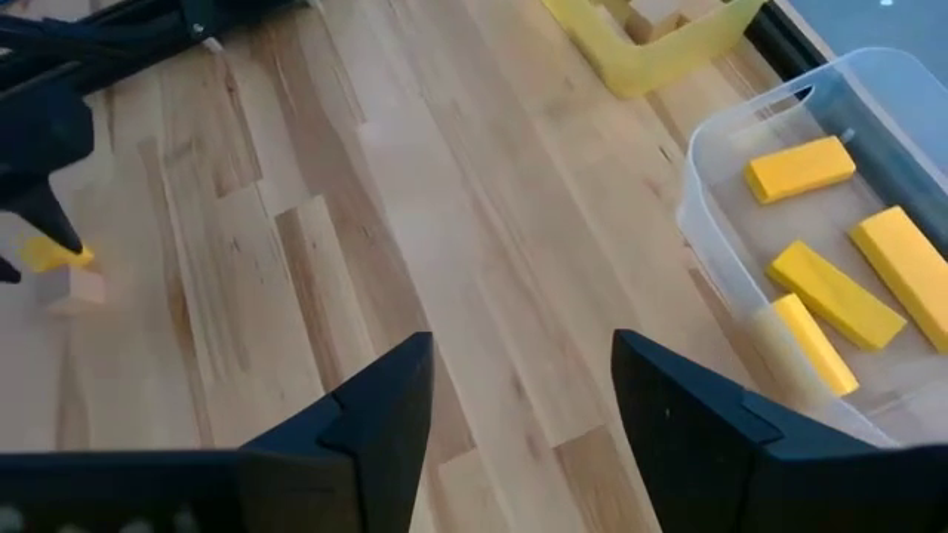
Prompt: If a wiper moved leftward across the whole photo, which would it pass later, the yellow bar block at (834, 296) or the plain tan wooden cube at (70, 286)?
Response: The plain tan wooden cube

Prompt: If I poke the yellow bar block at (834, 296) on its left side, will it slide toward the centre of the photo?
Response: No

